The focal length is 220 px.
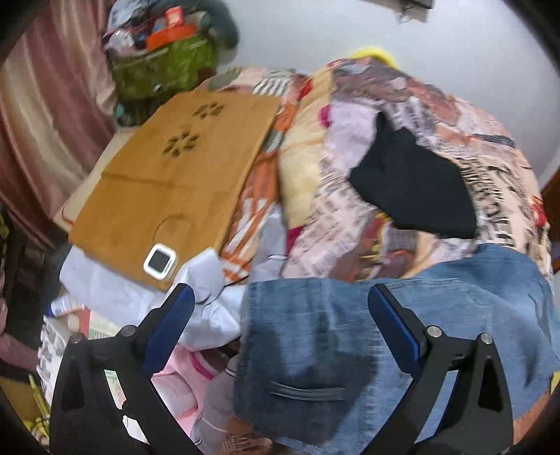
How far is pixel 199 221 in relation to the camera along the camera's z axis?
29.4 centimetres

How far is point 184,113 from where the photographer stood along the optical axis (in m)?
0.443

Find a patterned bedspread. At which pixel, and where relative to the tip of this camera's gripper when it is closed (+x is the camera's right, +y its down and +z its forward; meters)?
[350, 217], offset (0.086, -0.045, 0.128)

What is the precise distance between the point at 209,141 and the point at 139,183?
158mm

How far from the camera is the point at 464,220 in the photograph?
0.901 feet

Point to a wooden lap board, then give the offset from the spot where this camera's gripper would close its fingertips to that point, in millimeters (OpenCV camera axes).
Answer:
(172, 182), offset (-186, -108, 198)

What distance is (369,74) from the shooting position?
0.435m

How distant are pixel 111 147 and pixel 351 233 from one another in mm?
932

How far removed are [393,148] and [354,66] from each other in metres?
0.325

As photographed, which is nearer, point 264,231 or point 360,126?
point 264,231

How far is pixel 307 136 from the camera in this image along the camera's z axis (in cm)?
39.2

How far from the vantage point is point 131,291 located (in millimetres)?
312

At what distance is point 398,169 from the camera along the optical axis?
12.79 inches

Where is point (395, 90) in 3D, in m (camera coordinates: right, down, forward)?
(0.293, -0.348, 0.415)

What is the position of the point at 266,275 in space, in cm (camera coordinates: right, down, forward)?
(-1.9, 6.2, 26.3)

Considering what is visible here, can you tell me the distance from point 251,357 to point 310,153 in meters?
0.305

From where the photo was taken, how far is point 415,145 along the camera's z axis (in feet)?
1.277

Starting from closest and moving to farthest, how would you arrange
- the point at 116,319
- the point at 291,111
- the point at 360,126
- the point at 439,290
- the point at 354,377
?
the point at 354,377, the point at 439,290, the point at 116,319, the point at 360,126, the point at 291,111

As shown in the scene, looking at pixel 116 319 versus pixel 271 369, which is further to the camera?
pixel 116 319
